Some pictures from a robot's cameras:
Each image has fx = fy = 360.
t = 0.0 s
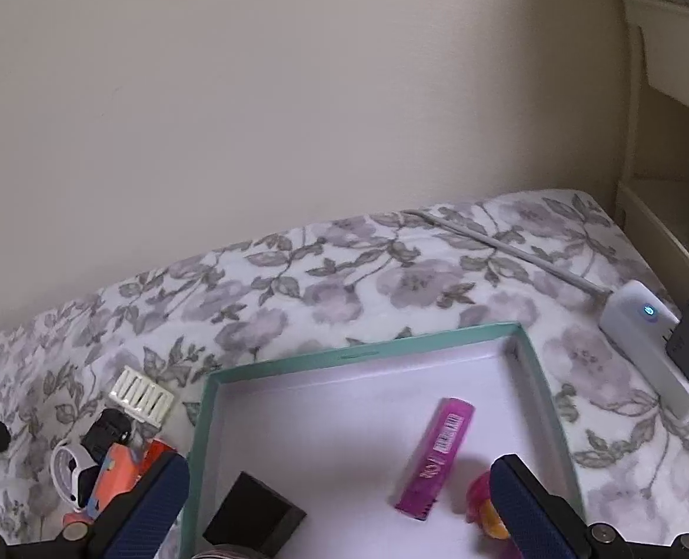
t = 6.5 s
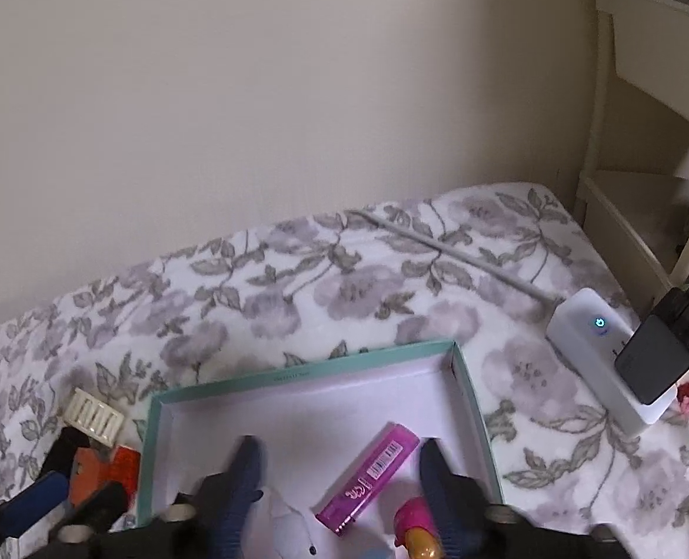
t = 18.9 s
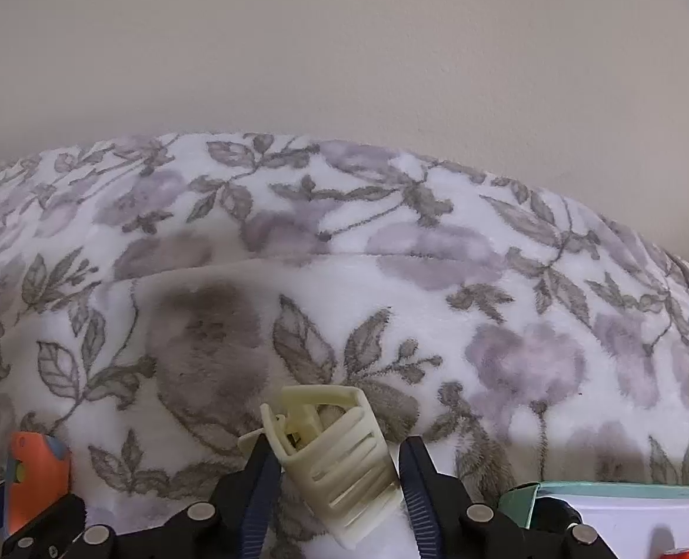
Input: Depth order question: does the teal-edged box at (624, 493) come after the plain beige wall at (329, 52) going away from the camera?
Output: No.
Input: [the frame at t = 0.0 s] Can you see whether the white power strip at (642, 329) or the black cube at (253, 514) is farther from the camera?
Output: white power strip
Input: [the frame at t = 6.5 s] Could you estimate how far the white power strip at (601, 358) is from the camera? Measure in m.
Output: 0.20
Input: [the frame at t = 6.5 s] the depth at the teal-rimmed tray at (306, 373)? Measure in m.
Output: 0.24
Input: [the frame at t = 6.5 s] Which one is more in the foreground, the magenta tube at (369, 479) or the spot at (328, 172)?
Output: magenta tube at (369, 479)
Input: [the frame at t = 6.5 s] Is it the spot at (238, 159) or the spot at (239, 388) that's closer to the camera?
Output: spot at (239, 388)
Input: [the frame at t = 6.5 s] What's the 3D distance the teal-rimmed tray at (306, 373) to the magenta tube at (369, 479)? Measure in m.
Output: 0.09
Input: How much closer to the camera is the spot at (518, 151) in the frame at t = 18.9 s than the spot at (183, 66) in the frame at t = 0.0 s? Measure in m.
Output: 0.07
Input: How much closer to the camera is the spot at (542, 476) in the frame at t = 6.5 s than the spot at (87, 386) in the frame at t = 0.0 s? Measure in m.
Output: 0.14
